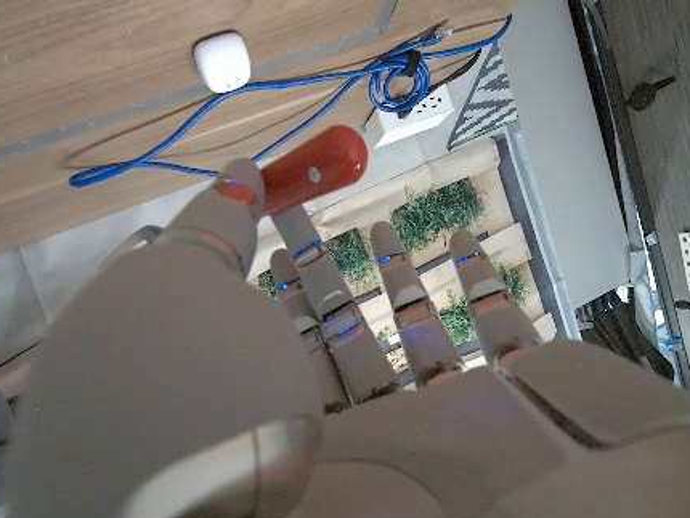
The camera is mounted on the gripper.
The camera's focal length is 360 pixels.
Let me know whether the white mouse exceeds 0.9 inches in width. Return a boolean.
True
